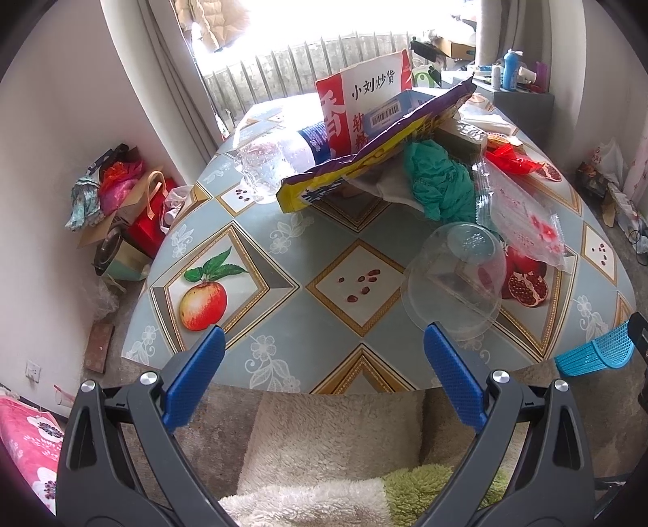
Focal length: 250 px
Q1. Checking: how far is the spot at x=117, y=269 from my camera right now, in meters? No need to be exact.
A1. 0.83 meters.

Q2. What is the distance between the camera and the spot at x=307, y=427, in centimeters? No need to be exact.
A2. 18 centimeters.

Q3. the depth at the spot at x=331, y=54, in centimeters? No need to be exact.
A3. 178 centimeters.

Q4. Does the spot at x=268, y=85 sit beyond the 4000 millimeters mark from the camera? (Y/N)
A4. N.

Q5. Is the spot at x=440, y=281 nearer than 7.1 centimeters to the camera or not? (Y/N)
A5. N.

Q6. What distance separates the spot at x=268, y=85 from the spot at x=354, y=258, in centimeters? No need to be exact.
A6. 264 centimeters.

